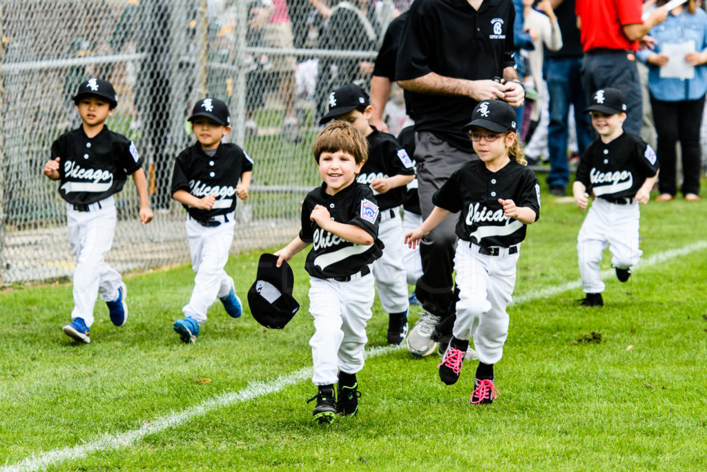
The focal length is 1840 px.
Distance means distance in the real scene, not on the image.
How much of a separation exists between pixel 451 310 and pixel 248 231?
8.53 m

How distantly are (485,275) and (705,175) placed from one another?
67.9 feet

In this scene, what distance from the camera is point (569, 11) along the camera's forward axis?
2494cm

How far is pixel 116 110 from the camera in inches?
704

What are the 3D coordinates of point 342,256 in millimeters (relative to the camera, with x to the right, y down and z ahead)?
(-52, 97, 8961)

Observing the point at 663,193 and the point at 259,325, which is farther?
the point at 663,193

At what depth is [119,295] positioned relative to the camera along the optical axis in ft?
42.7

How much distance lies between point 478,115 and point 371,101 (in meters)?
4.26

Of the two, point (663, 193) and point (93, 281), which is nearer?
point (93, 281)

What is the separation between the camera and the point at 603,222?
1410 cm

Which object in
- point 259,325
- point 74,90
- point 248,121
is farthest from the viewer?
point 248,121

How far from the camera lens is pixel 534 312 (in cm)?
1362

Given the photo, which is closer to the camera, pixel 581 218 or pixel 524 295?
pixel 524 295

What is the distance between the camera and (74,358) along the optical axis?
11.5 metres

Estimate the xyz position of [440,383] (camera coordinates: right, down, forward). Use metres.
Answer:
(0.48, 0.81, 10.05)

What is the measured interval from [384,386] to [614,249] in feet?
14.1

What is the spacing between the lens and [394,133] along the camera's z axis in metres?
21.7

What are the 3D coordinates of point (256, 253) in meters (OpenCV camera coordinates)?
(-1.02, 0.19, 19.34)

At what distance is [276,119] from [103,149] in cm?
765

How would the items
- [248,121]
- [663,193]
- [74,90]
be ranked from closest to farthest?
[74,90] → [248,121] → [663,193]

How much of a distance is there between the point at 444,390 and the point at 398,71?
2.39 metres

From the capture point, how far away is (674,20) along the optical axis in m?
23.0

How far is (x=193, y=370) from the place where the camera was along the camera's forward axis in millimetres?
10812
